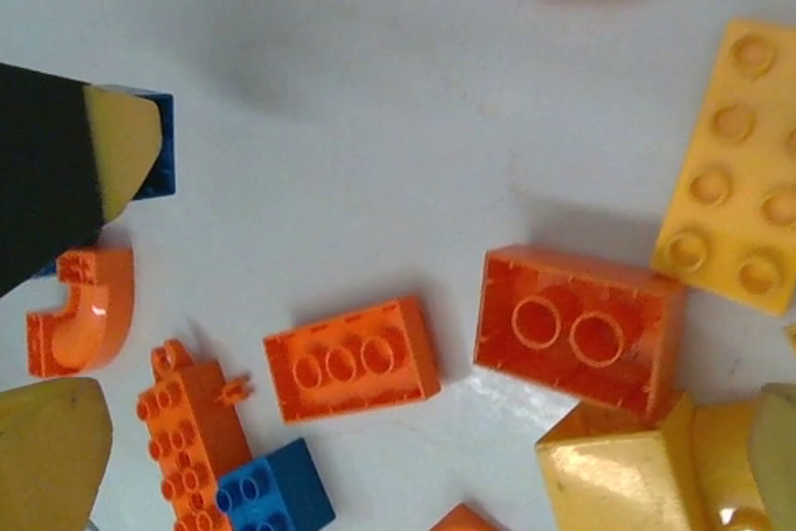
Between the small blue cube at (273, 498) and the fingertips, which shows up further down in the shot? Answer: the small blue cube at (273, 498)
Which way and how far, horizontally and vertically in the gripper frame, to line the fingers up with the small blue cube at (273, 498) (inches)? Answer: left 2.1 in; down 5.0 in
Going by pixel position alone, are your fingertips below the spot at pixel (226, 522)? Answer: no
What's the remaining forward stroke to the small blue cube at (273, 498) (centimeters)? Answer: 8.1 cm
